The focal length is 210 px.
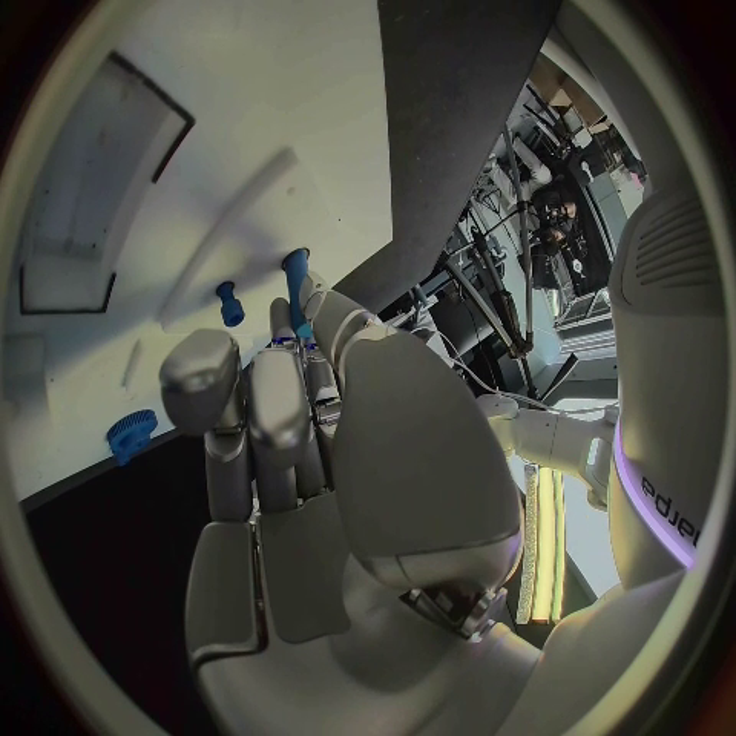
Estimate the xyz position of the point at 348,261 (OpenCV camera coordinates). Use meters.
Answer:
(-0.014, -0.088, 0.204)

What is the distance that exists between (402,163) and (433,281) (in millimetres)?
1256

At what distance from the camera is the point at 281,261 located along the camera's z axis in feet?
0.42

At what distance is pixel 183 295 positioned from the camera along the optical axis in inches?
3.42

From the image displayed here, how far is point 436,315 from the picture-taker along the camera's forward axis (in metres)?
1.48

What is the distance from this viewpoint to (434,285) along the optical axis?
1273mm

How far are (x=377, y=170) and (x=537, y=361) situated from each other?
12.618 feet

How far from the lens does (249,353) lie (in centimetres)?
22.9

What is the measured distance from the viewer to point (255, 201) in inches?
3.01

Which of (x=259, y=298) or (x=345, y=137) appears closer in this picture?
(x=345, y=137)

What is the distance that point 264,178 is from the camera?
0.07 m

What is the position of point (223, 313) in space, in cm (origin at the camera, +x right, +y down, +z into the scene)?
(-8.0, -2.5, 10.1)

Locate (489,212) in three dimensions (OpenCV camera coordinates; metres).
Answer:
(1.651, -1.615, 2.089)

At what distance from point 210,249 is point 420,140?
0.465ft

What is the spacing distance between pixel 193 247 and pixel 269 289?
0.241 feet

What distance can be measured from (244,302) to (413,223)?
0.20m

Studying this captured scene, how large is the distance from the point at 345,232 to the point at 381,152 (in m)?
0.06

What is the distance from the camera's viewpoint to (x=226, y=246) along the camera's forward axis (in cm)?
8.4

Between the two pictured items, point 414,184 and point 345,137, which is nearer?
point 345,137

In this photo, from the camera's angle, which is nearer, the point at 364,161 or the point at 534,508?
the point at 364,161

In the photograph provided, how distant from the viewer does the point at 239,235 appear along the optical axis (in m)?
0.09

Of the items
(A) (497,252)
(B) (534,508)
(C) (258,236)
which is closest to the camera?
(C) (258,236)

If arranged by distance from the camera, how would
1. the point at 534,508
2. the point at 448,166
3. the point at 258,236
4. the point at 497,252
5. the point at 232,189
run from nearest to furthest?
1. the point at 232,189
2. the point at 258,236
3. the point at 448,166
4. the point at 534,508
5. the point at 497,252
